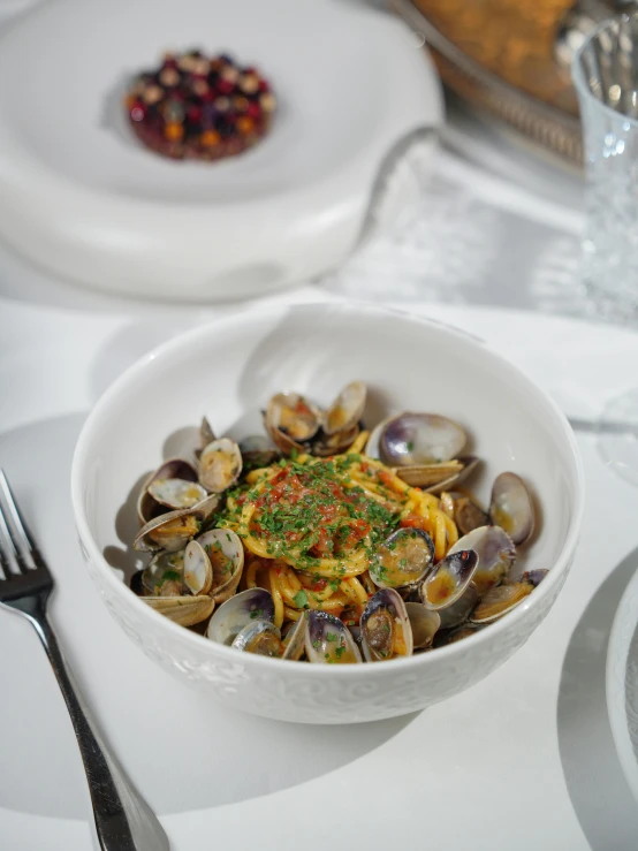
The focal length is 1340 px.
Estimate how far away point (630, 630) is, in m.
0.501
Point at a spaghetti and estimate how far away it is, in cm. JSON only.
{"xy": [326, 529], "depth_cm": 51.5}
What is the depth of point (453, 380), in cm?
57.0
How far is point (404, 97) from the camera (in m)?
0.739
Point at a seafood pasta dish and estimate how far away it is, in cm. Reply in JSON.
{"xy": [332, 537], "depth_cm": 52.0}
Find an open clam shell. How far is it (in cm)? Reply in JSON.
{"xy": [420, 440], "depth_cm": 56.2}
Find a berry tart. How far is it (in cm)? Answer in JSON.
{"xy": [199, 107], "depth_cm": 76.0}
